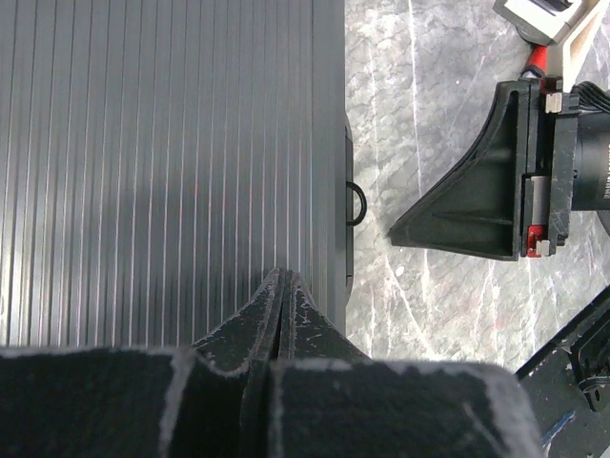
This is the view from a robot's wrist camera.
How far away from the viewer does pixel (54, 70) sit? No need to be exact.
0.12 meters.

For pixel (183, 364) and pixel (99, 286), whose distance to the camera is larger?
Pixel (99, 286).

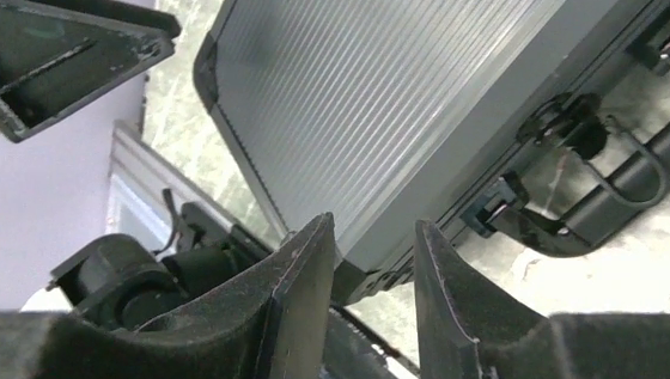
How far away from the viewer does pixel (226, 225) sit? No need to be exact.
0.55 meters.

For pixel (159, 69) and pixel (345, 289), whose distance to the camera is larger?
Pixel (159, 69).

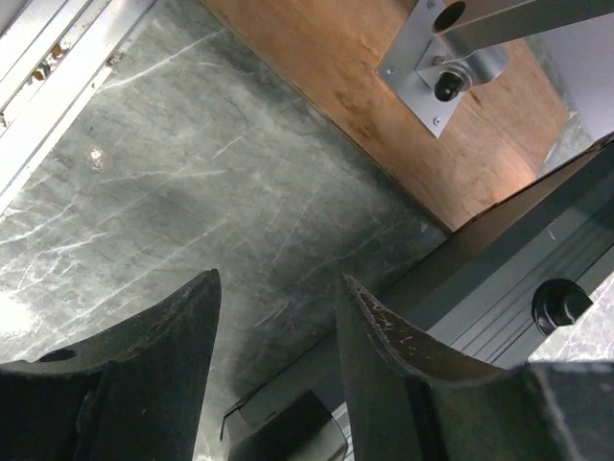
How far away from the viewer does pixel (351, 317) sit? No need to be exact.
0.11 meters.

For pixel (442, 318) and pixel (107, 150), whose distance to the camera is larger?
Pixel (107, 150).

